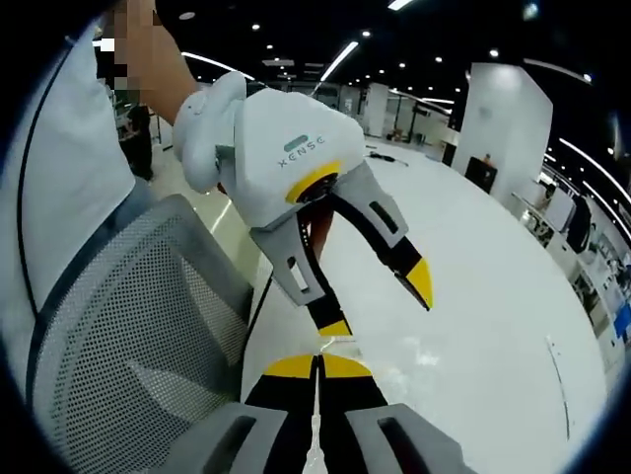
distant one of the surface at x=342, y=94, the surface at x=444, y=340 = the surface at x=342, y=94
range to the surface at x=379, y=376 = 0.20 m
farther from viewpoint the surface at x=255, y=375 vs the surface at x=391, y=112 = the surface at x=391, y=112
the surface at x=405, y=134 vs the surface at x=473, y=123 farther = the surface at x=405, y=134
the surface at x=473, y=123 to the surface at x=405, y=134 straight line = 3.08 m
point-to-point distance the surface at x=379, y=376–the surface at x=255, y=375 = 0.14 m
